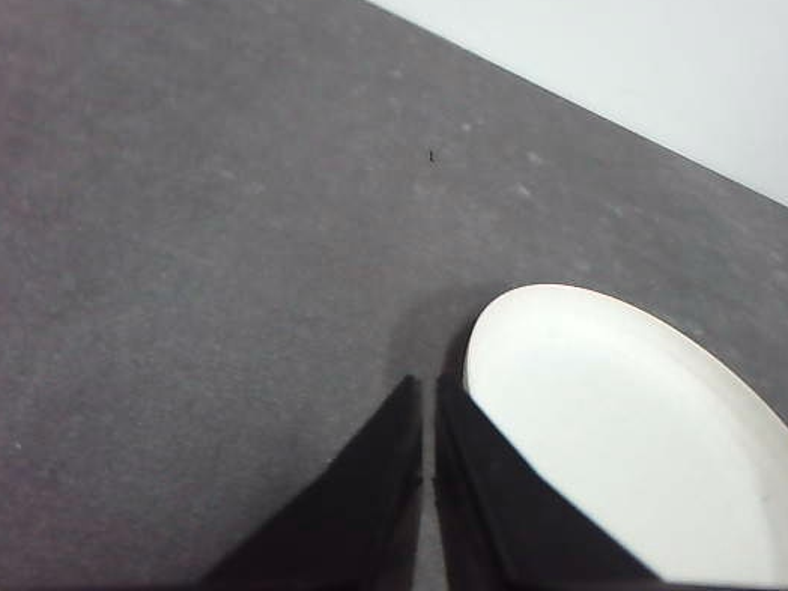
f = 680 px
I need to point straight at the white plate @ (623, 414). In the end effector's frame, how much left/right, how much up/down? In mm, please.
Right 98 mm, down 139 mm

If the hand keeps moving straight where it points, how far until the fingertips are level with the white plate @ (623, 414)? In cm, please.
18.9 cm

